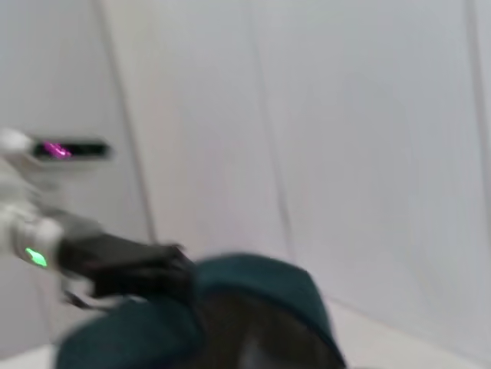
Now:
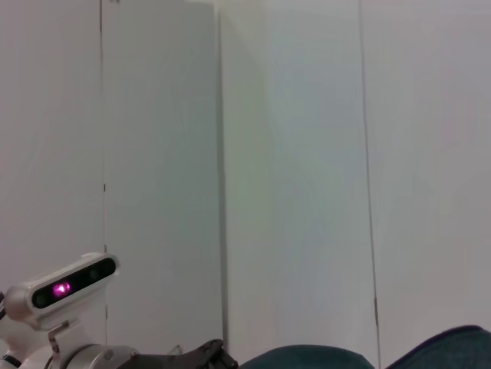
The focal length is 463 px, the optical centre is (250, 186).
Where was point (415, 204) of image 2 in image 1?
[304, 103]
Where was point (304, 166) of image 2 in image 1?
[199, 72]
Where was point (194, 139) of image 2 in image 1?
[81, 50]
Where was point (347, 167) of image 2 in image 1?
[239, 71]
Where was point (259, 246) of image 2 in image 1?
[169, 157]
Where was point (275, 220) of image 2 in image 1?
[180, 130]
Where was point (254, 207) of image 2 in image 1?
[158, 119]
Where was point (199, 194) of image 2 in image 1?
[98, 111]
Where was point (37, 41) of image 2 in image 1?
out of view
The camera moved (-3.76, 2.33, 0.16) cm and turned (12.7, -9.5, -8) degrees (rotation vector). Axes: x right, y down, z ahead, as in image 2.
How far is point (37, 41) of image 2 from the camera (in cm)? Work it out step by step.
In image 1: out of view, so can't triangulate
Estimated depth ≈ 135.7 cm
